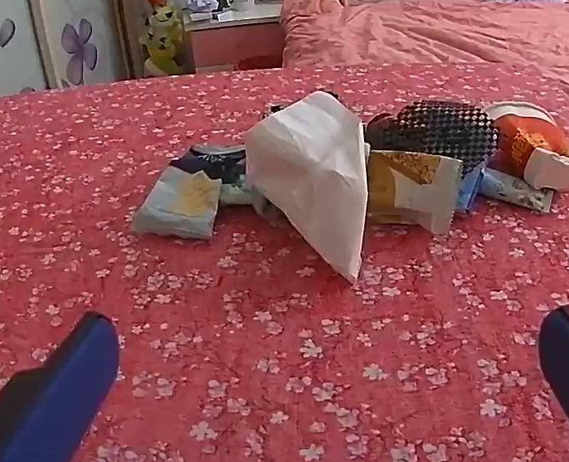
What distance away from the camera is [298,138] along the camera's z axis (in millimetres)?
325

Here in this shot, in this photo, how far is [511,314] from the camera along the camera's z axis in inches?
11.43

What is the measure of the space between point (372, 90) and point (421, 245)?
29.7 centimetres

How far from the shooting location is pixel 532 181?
37.2 centimetres

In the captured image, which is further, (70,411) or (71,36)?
(71,36)

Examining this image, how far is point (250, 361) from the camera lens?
28.6 centimetres

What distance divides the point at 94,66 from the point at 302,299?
6.836 ft

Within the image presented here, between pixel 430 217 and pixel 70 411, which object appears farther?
pixel 430 217

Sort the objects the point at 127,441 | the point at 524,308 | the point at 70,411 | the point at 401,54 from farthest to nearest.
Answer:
the point at 401,54 → the point at 524,308 → the point at 127,441 → the point at 70,411

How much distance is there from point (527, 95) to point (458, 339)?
0.399 m

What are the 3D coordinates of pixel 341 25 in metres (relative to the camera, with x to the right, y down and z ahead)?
(0.200, -0.748, 1.743)

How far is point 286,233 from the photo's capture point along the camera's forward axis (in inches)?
14.85

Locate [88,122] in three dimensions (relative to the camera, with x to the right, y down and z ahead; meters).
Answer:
(-0.241, -0.126, 0.578)

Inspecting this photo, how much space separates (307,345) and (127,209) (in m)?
0.207

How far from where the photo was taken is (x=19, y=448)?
0.235 ft

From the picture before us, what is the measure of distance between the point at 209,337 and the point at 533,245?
23.3 cm

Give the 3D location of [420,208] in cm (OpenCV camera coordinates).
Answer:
(9.4, -1.5, 34.5)

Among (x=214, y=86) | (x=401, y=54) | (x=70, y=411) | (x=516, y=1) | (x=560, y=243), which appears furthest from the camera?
(x=516, y=1)

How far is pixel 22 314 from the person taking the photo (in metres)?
0.319

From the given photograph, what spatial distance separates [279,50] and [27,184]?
1.817 meters

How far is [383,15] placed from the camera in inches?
72.13

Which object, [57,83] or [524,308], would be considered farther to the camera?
[57,83]

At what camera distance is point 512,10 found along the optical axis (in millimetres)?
1838
